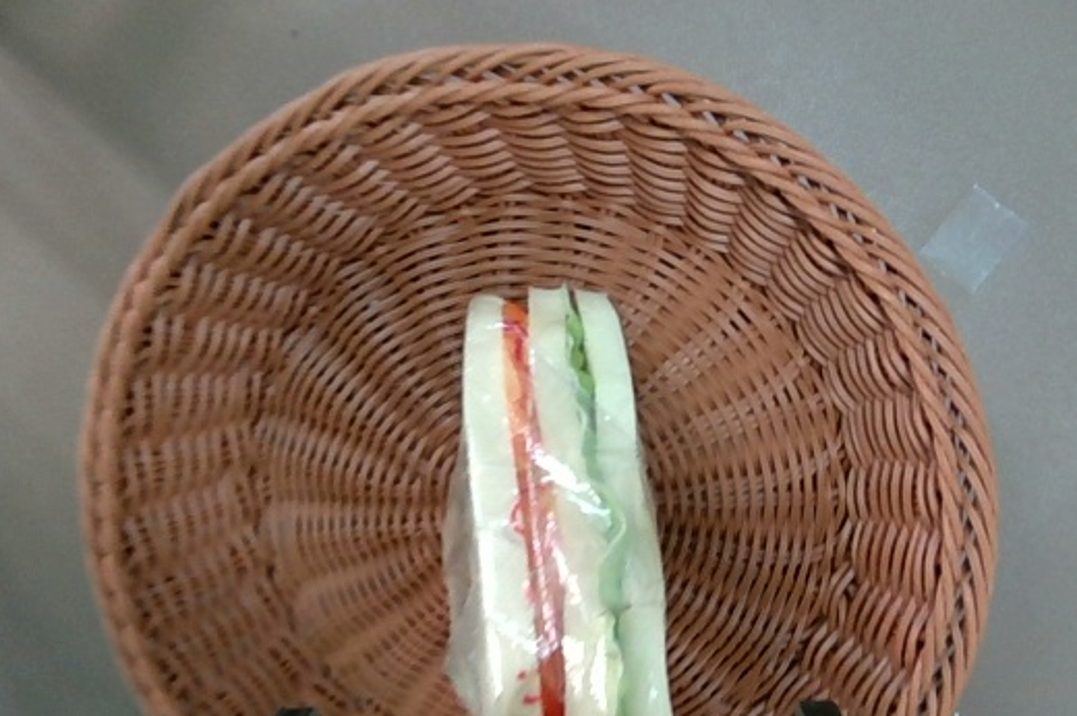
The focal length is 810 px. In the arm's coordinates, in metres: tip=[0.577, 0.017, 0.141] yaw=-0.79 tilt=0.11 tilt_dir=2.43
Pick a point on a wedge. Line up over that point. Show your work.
Wedge: pixel (560, 545)
Going straight down, the gripper lands at: (580, 604)
Offset right in the image ≈ -0.006 m
Offset up in the image ≈ 0.012 m
Image right, in the arm's axes = (cos(yaw), sin(yaw)) = (cos(-0.79), sin(-0.79)) = (0.704, -0.710)
Image up, in the arm's axes = (-sin(yaw), cos(yaw)) = (0.710, 0.704)
Move = offset right * image right + offset up * image up = -0.006 * (0.704, -0.710) + 0.012 * (0.710, 0.704) = (0.004, 0.013) m
New position = tip + move = (0.577, 0.017) + (0.004, 0.013) = (0.581, 0.030) m
Distance to move = sqrt(0.004^2 + 0.013^2) = 0.014 m
Lined up before moving (within 0.02 m)? 0.014 < 0.02, so yes
